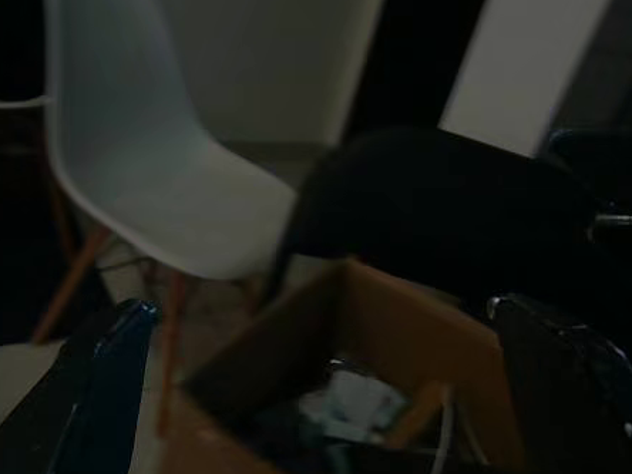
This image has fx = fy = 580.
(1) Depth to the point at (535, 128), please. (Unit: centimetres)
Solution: 71.7 cm
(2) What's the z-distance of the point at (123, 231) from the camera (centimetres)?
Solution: 89.3 cm
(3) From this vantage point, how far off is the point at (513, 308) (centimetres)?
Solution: 10.5 cm
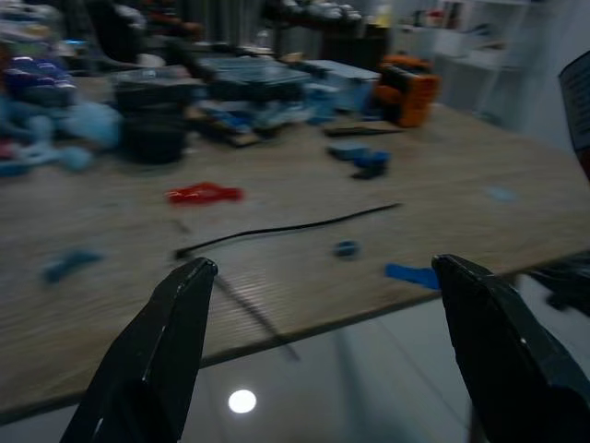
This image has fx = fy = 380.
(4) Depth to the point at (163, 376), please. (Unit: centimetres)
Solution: 7.0 cm
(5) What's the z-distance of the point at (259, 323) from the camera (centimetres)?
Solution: 23.4 cm
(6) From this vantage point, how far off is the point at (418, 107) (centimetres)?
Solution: 64.6 cm
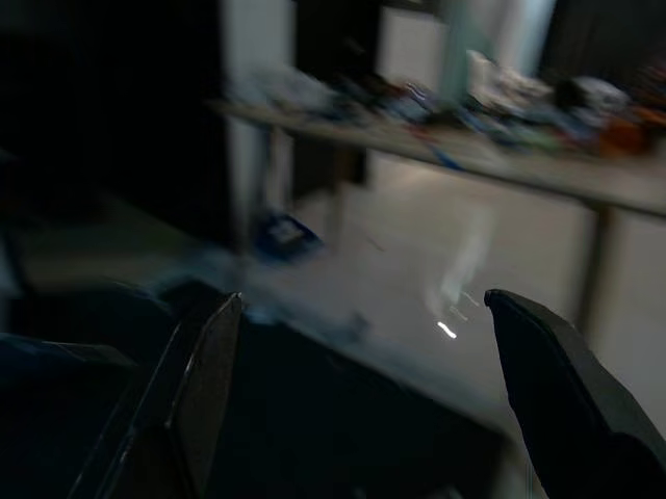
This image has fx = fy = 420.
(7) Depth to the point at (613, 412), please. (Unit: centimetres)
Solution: 6.6 cm
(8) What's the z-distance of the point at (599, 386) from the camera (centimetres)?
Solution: 7.1 cm
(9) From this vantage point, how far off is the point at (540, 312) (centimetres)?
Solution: 9.0 cm
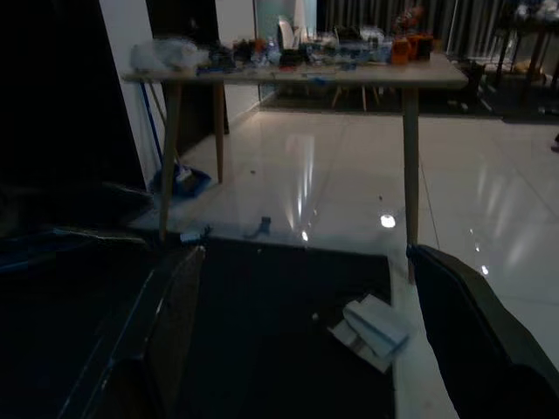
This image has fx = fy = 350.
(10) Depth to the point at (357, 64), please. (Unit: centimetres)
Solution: 125.3 cm
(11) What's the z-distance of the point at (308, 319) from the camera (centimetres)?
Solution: 107.6 cm
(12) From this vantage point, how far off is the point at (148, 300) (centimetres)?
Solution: 6.9 cm
